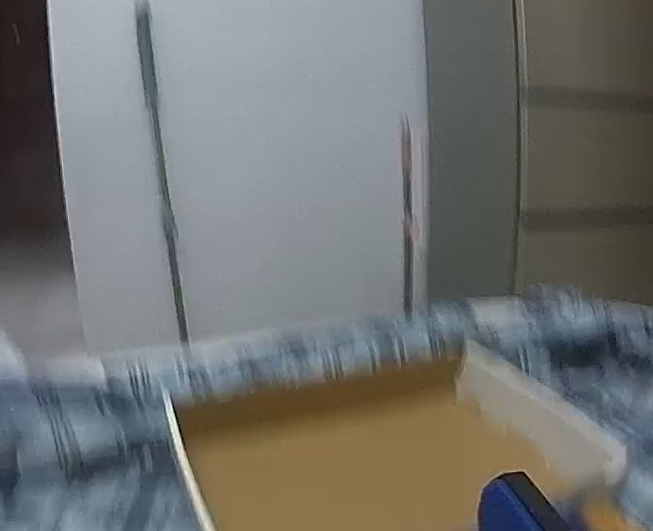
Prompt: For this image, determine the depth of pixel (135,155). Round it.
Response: Around 5 feet

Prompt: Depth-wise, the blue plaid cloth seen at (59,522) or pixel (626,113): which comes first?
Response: The blue plaid cloth seen at (59,522)

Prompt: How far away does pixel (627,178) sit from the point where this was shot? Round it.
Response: Around 4 feet

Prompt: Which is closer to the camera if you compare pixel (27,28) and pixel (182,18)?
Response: Pixel (182,18)

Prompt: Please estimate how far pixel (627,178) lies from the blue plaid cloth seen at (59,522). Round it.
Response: Around 4 feet

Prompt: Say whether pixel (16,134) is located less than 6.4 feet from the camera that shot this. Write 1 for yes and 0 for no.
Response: 0

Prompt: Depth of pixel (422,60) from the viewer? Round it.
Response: Around 5 feet

